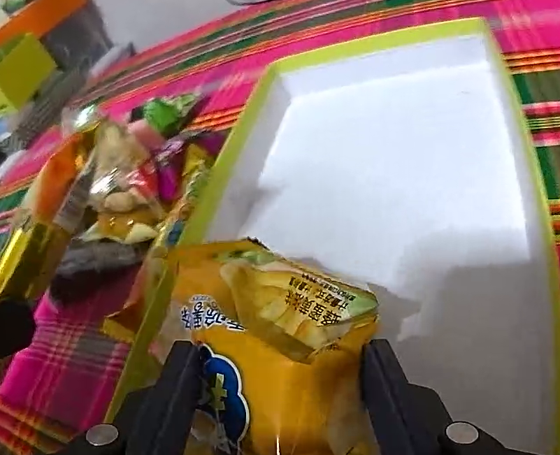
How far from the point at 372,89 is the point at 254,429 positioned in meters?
0.232

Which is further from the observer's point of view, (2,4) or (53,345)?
(2,4)

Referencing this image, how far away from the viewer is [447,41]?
24.0 centimetres

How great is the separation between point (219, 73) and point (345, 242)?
303 mm

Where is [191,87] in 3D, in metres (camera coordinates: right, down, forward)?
(-0.093, -0.150, 0.435)

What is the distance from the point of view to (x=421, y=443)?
7.2 centimetres

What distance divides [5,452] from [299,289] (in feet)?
0.718

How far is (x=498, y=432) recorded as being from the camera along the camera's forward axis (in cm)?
11.2

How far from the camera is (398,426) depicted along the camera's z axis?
80mm

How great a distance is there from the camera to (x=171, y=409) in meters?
0.084

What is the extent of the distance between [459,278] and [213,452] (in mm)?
110

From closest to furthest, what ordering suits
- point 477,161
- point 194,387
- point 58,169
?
point 194,387, point 58,169, point 477,161

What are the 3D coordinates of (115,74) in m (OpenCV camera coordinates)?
(-0.279, -0.262, 0.663)

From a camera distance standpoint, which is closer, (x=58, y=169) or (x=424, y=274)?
(x=58, y=169)

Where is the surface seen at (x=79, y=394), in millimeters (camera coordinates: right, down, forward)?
(-110, 91, 205)

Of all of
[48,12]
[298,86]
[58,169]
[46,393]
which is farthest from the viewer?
[48,12]

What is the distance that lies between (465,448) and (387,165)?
0.168 metres

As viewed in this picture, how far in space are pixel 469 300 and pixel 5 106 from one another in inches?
31.43

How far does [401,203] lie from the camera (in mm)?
196

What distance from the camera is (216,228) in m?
0.212

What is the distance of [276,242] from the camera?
213 mm

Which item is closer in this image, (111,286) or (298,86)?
(111,286)

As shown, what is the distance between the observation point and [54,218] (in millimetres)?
140
